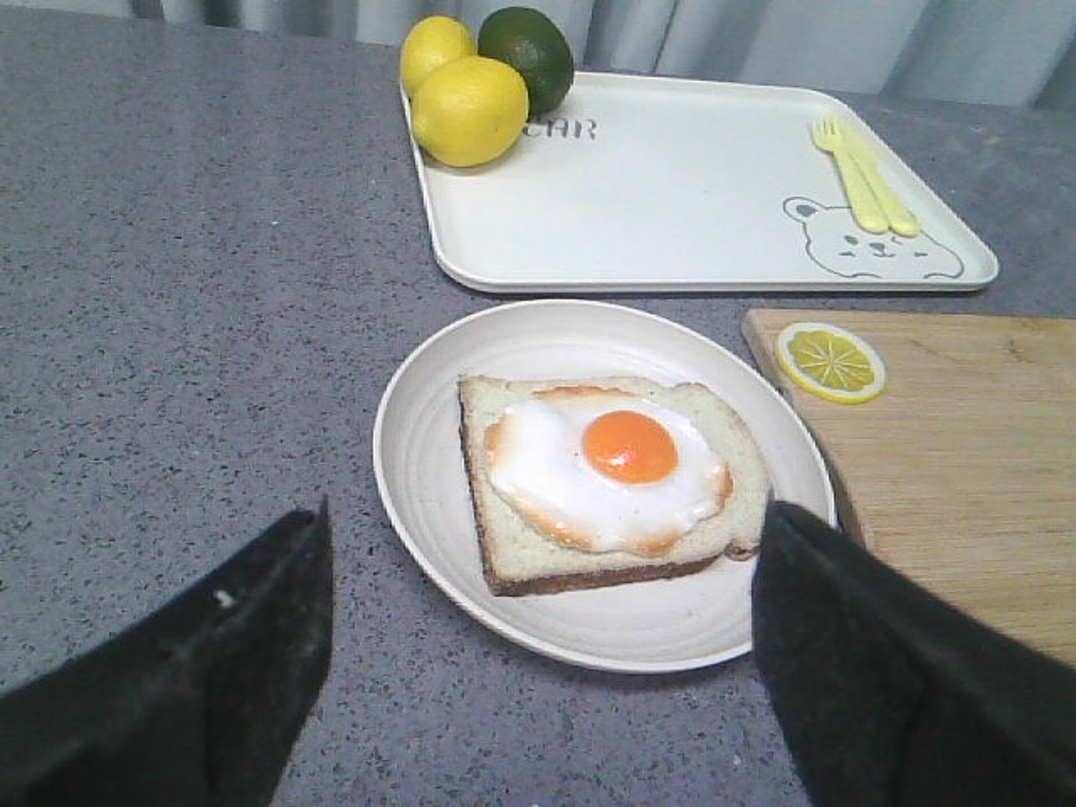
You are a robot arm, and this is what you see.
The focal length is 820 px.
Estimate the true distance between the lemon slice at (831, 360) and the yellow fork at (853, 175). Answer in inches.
Looks like 9.6 in.
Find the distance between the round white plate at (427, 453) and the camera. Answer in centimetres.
It's about 35.6 cm away.
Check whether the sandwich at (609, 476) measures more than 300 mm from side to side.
no
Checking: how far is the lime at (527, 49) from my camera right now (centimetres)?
About 56.8 cm.
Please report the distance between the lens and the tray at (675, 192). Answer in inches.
22.5 in, roughly.
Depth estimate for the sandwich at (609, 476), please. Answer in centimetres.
The depth is 33.7 cm.
